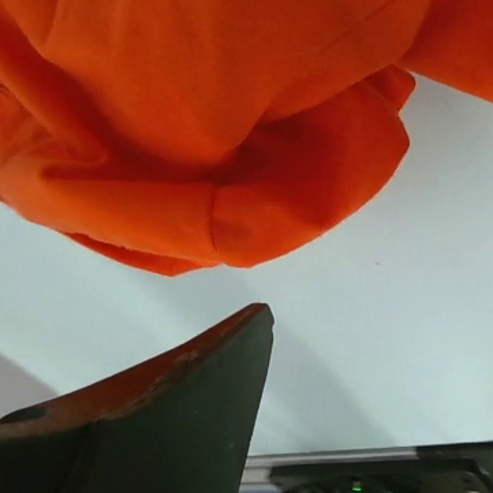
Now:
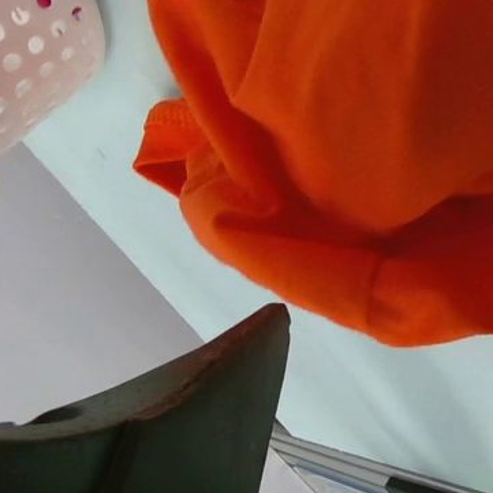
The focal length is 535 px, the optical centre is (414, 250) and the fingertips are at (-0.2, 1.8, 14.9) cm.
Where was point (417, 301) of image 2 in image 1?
[257, 216]
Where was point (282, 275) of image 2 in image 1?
[123, 215]
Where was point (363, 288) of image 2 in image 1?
[205, 214]
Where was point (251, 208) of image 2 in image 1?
[79, 159]
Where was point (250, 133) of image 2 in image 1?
[64, 85]
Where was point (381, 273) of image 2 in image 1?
[219, 199]
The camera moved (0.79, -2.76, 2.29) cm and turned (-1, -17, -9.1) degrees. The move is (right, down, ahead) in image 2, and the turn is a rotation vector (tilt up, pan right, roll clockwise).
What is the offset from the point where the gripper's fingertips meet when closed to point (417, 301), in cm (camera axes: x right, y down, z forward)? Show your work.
Same point in image 1: (257, 216)
Lens distortion: small
Corrected for the turn = (257, 216) rotated by (1, 17, 9.1) degrees = (427, 197)
Disparity in y = 197 - 301 = -104 px
Pixels from centre = 197 - 250 = -53 px
Depth = (focal length * move down - pixels from centre * move ahead) / disparity = (535 * (-2.76) - (-53) * 2.29) / (-104) = (-1476.6 - (-121.37)) / (-104) = -1355.23 / (-104) = 13.0 cm
Right of the camera = (x - centre x) * depth / focal length = (417 - 414) * 13.0 / 535 = 0.1 cm
Down from the camera = (y - centre y) * depth / focal length = (301 - 250) * 13.0 / 535 = 1.2 cm
From the fingertips = (right, down, depth) - fingertips = (0.1, 1.2, 13.0) - (-0.2, 1.8, 14.9) = (0.3, -0.6, -1.9) cm
Is that point where the fingertips would close? maybe
